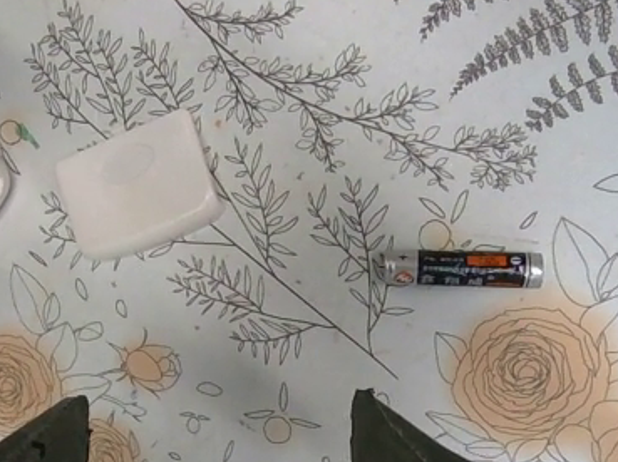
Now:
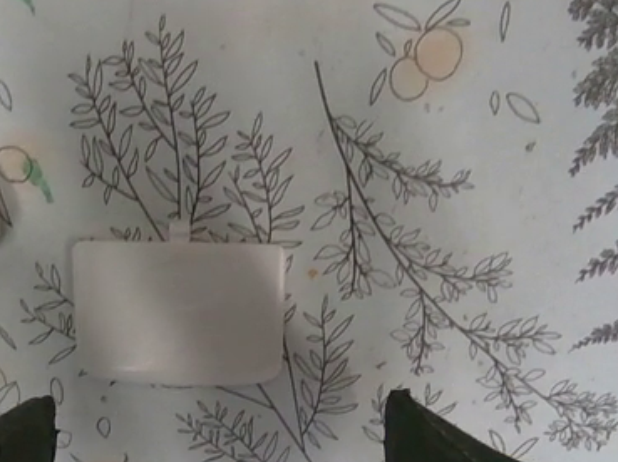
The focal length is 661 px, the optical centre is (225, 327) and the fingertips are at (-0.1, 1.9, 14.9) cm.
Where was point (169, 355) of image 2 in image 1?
[137, 224]
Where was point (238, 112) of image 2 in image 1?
[127, 35]
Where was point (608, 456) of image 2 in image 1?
[545, 182]
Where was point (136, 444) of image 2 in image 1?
[148, 315]
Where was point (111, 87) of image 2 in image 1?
[49, 56]
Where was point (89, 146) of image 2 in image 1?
[49, 99]
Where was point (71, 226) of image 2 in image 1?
[54, 159]
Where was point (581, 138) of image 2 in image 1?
out of view
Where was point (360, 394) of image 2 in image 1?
[296, 206]
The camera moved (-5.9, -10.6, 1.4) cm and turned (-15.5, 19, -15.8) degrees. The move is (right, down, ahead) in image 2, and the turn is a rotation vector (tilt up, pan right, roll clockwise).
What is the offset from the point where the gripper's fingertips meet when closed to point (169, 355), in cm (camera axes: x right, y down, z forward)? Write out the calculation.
In image 1: (137, 224)
Lens distortion: small
Corrected for the turn = (137, 224) rotated by (15.5, -19, 15.8) degrees = (-57, -53)
Parallax in y = -53 − 355 = -408 px
Pixels from centre = -53 − 327 = -380 px
Depth = (focal length × move down − pixels from centre × move ahead) ÷ parallax = (661 × (-10.6) − (-380) × 1.4) ÷ (-408) = (-7006.6 − (-532)) ÷ (-408) = -6474.6 ÷ (-408) = 15.9 cm
Right of the camera = (x − centre x) × depth ÷ focal length = (169 − 225) × 15.9 ÷ 661 = -1.3 cm
Down from the camera = (y − centre y) × depth ÷ focal length = (355 − 327) × 15.9 ÷ 661 = 0.7 cm
From the fingertips = (right, down, depth) − fingertips = (-1.3, 0.7, 15.9) − (-0.1, 1.9, 14.9) = (-1.2, -1.2, 1.0) cm
Would the fingertips close on that exact spot? no
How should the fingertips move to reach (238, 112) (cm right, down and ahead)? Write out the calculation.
In image 1: (127, 35)
Lens distortion: small
Corrected for the turn = (127, 35) rotated by (15.5, -19, 15.8) degrees = (-17, -319)
Parallax in y = -319 − 112 = -431 px
Pixels from centre = -319 − 327 = -646 px
Depth = (focal length × move down − pixels from centre × move ahead) ÷ parallax = (661 × (-10.6) − (-646) × 1.4) ÷ (-431) = (-7006.6 − (-904.4)) ÷ (-431) = -6102.2 ÷ (-431) = 14.2 cm
Right of the camera = (x − centre x) × depth ÷ focal length = (238 − 225) × 14.2 ÷ 661 = 0.3 cm
Down from the camera = (y − centre y) × depth ÷ focal length = (112 − 327) × 14.2 ÷ 661 = -4.6 cm
From the fingertips = (right, down, depth) − fingertips = (0.3, -4.6, 14.2) − (-0.1, 1.9, 14.9) = (0.4, -6.5, -0.7) cm
Would the fingertips close on that exact spot? no
